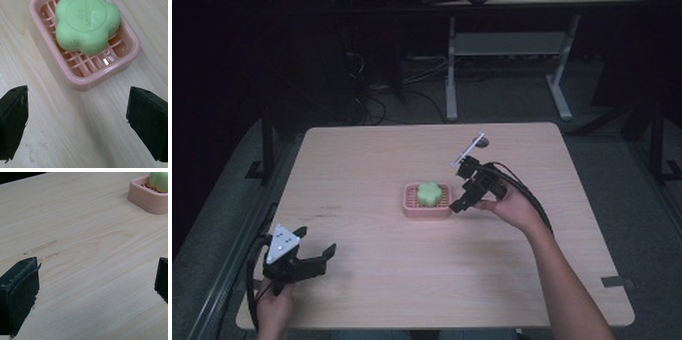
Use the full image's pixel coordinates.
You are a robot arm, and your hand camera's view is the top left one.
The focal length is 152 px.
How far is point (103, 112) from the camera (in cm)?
17.3
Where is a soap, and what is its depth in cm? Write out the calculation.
Position in the image: (86, 23)
Edges: (56, 28), (118, 28)
Size in pixels = 118 − 56 = 62 px
True size ≈ 6.0 cm
Depth = focal length × true size / size in pixels = 152 × 6.0 / 62 = 14.7 cm
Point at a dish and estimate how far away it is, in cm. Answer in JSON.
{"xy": [89, 80], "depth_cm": 14.7}
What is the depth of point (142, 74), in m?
0.176
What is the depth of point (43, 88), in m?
0.185
